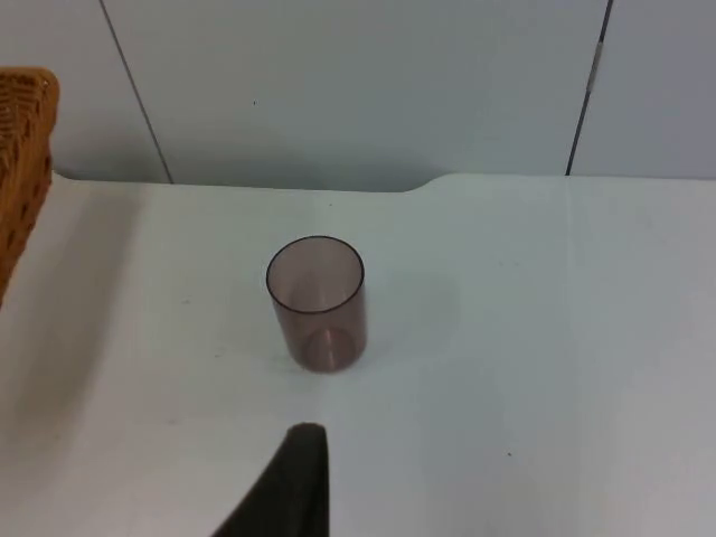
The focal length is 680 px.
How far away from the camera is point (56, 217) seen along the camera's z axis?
0.674 meters

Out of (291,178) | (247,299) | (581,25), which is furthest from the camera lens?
(291,178)

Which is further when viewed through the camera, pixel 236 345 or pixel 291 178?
pixel 291 178

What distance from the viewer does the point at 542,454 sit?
487 mm

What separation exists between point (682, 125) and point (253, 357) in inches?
16.60

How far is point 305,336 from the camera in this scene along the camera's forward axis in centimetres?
48.6

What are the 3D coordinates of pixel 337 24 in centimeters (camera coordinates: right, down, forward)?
(-1.6, -21.4, 55.6)

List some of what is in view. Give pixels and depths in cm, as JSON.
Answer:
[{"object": "cup", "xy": [319, 301], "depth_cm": 54.6}]

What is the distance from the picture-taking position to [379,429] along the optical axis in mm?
508

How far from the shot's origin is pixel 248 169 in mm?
704

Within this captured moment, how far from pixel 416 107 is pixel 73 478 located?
0.415 meters

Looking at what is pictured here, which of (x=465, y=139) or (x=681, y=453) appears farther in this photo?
(x=465, y=139)

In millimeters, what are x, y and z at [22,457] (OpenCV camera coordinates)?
(-249, 126, 513)

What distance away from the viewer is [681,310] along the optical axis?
55.7cm

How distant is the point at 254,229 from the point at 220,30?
6.94 inches

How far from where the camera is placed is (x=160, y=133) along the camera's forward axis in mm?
676

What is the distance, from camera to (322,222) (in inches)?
25.52

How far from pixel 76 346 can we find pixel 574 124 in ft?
1.548
